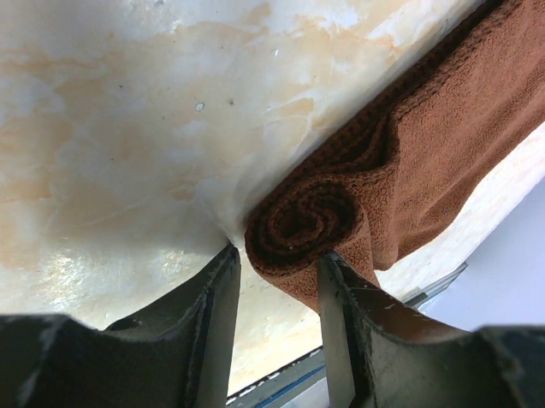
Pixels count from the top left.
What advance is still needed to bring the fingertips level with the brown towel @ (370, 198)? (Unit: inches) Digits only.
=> 0.6
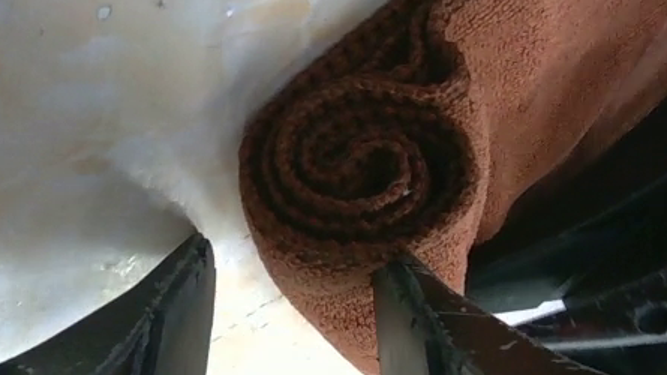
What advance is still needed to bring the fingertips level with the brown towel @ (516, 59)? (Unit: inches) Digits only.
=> 1.7
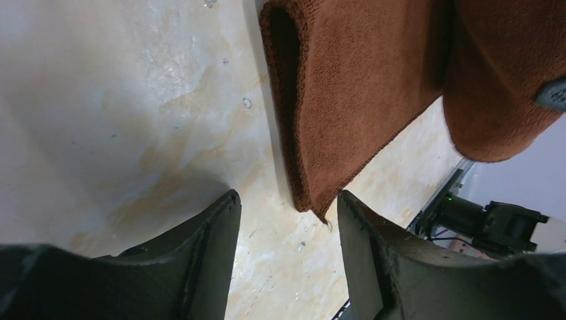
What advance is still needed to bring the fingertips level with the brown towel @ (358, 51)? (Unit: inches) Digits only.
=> 3.3
